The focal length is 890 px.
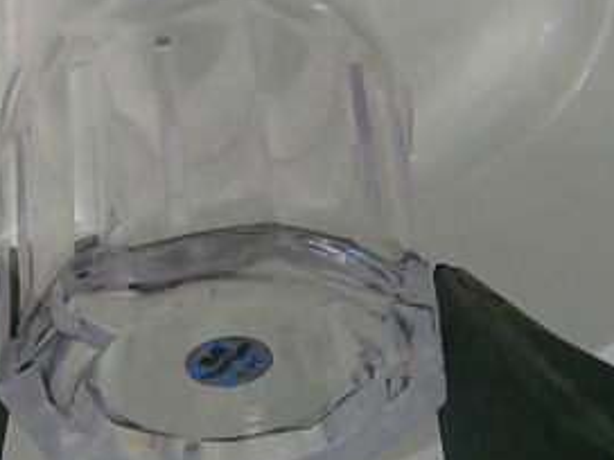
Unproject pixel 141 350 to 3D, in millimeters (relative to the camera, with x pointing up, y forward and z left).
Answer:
(-18, 131, 25)

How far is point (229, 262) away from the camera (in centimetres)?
12.4

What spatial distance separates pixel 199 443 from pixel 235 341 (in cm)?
2.2

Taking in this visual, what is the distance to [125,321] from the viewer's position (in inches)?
4.96

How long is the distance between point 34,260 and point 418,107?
14.4cm

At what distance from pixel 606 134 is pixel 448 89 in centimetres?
4.4

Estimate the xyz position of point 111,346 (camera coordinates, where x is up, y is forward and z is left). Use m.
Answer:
(-0.017, 0.129, 0.028)

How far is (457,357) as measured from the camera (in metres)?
0.128

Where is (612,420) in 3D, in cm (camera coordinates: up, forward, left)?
(-1.8, 8.6, -2.8)

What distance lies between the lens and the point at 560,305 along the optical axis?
0.220m

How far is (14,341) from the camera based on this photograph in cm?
12.7

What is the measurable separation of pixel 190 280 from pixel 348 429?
0.044m

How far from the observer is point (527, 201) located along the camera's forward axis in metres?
0.241

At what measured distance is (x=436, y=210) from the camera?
0.262 metres

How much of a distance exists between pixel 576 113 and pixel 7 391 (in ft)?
0.547

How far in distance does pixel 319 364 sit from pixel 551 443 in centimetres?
5.5

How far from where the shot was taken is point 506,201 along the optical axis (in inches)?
9.69

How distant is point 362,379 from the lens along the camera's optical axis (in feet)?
0.477
